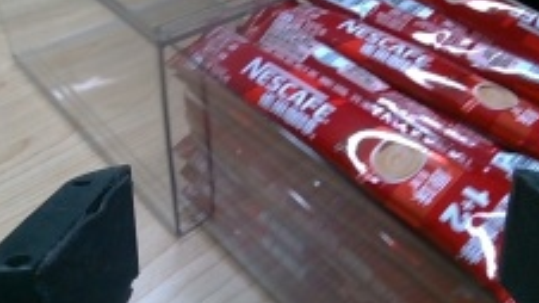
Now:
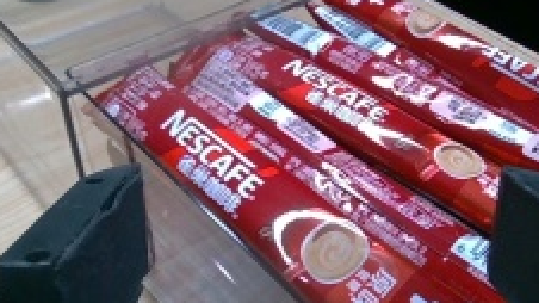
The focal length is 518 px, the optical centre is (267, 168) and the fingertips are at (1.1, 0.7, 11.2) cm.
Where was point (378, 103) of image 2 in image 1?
[423, 53]
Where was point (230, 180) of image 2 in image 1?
[306, 109]
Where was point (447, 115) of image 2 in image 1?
[482, 62]
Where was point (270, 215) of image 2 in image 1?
[343, 134]
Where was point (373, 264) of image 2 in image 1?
[430, 166]
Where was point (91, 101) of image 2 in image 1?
[180, 52]
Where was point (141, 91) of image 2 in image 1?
[221, 45]
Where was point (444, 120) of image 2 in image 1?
[480, 66]
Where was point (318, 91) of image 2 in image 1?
[370, 45]
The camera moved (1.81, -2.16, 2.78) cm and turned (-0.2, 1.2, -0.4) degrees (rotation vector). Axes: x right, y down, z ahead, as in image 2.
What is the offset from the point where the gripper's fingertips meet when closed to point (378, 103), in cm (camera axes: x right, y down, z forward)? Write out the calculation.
Match in image 1: (423, 53)
Lens distortion: small
Corrected for the turn = (423, 53) rotated by (0.2, -1.2, 0.4) degrees = (412, 53)
Disparity in y = 53 − 103 = -50 px
Pixels from centre = 53 − 168 = -115 px
Depth = (focal length × move down − pixels from centre × move ahead) / disparity = (518 × (-2.16) − (-115) × 2.78) / (-50) = (-1118.88 − (-319.7)) / (-50) = -799.18 / (-50) = 16.0 cm
Right of the camera = (x − centre x) × depth / focal length = (378 − 267) × 16.0 / 518 = 3.4 cm
Down from the camera = (y − centre y) × depth / focal length = (103 − 168) × 16.0 / 518 = -2.0 cm
Offset = (right, down, depth) − fingertips = (3.4, -2.0, 16.0) − (1.1, 0.7, 11.2) = (2.3, -2.7, 4.8) cm
Is that point where the fingertips would close? no
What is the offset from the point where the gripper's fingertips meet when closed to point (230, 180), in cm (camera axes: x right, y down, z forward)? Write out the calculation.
Match in image 1: (306, 109)
Lens distortion: small
Corrected for the turn = (306, 109) rotated by (0.2, -1.2, 0.4) degrees = (296, 107)
Disparity in y = 107 − 180 = -73 px
Pixels from centre = 107 − 168 = -61 px
Depth = (focal length × move down − pixels from centre × move ahead) / disparity = (518 × (-2.16) − (-61) × 2.78) / (-73) = (-1118.88 − (-169.58)) / (-73) = -949.3 / (-73) = 13.0 cm
Right of the camera = (x − centre x) × depth / focal length = (230 − 267) × 13.0 / 518 = -0.9 cm
Down from the camera = (y − centre y) × depth / focal length = (180 − 168) × 13.0 / 518 = 0.3 cm
Offset = (right, down, depth) − fingertips = (-0.9, 0.3, 13.0) − (1.1, 0.7, 11.2) = (-2.0, -0.4, 1.8) cm
Is that point where the fingertips would close? no
